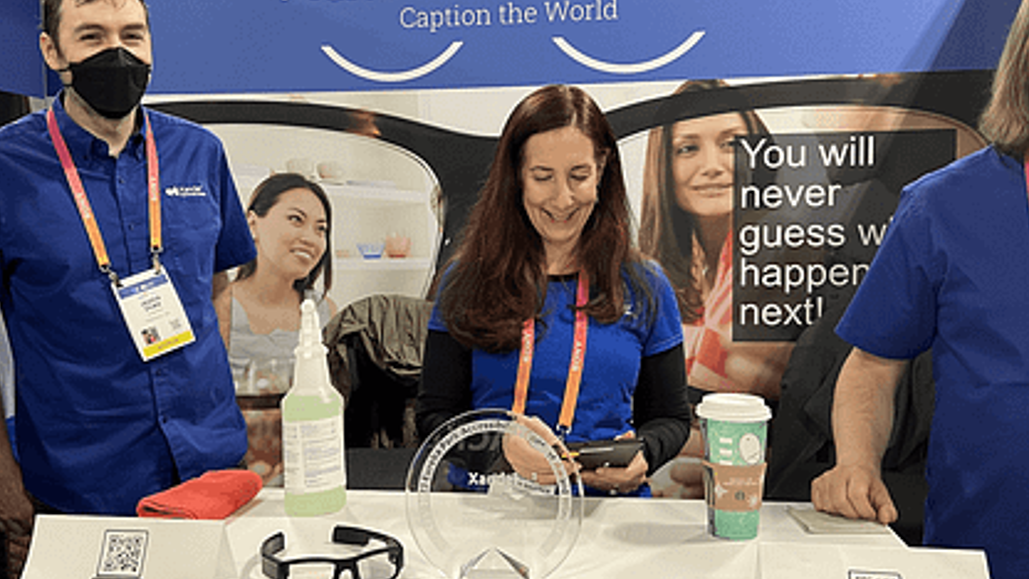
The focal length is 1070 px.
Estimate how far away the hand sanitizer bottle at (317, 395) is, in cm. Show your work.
Endpoints: (308, 299), (316, 516)
Physical span ≈ 25.9 cm
Apparent span = √((316 − 308)² + (516 − 299)²) = 217 px
Depth = focal length × physical span / apparent span = 1070 × 25.9 / 217 = 127.7 cm
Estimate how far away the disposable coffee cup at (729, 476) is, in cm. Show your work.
Endpoints: (734, 393), (734, 540)
Physical span ≈ 19.8 cm
Apparent span = 540 − 393 = 147 px
Depth = focal length × physical span / apparent span = 1070 × 19.8 / 147 = 144.1 cm
